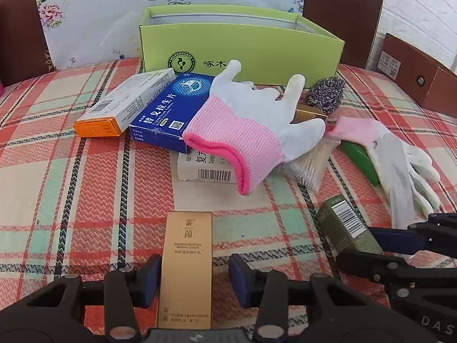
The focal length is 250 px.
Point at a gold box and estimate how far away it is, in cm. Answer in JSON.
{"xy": [186, 270], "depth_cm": 13.4}
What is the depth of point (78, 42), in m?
0.352
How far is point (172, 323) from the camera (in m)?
0.116
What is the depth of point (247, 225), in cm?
18.6
